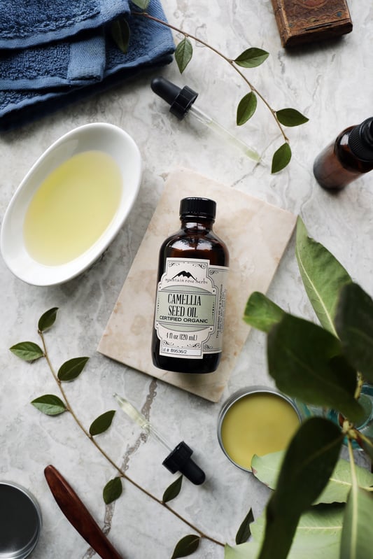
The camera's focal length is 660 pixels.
Between the green leaf at 319,276 and the amber glass bottle at 191,293, the more distant from the lens is the amber glass bottle.
The estimated depth of the black bottle cap at 174,96 from the camera is 469 millimetres.
The distance between the lens and the thin plant stem at 109,458 is 484 millimetres.
